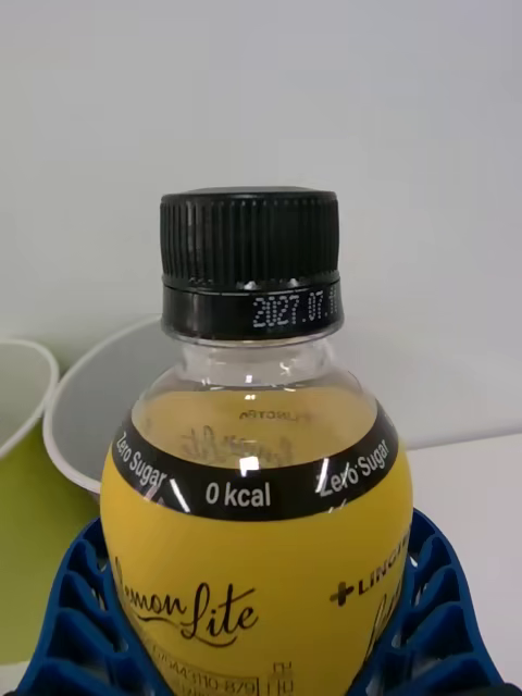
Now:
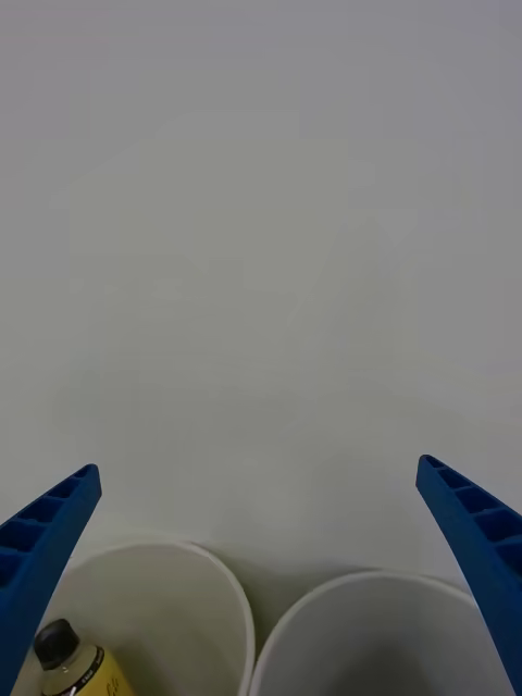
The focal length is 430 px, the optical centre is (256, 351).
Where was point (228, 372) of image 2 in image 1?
out of view
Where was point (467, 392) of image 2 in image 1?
[184, 71]
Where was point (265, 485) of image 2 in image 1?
[43, 235]
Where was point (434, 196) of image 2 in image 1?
out of view
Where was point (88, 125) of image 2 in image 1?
out of view
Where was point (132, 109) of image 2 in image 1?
out of view
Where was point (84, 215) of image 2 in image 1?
out of view
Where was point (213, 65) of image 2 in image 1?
out of view
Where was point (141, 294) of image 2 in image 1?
out of view
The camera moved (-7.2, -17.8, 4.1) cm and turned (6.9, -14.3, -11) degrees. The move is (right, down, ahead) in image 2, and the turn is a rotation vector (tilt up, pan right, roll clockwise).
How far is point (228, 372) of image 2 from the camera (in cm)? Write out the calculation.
Match in image 1: out of view, so can't triangulate
Depth by eye ≈ 30.2 cm
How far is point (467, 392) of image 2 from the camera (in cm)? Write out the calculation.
Match in image 1: (184, 71)
Lens distortion: small
Corrected for the turn = (184, 71) rotated by (-6.9, 14.3, 11) degrees = (339, 141)
Parallax in y = 141 − 392 = -251 px
Pixels from centre = 141 − 351 = -210 px
Depth = (focal length × move down − pixels from centre × move ahead) / parallax = (430 × (-17.8) − (-210) × 4.1) / (-251) = (-7654 − (-861)) / (-251) = -6793 / (-251) = 27.1 cm
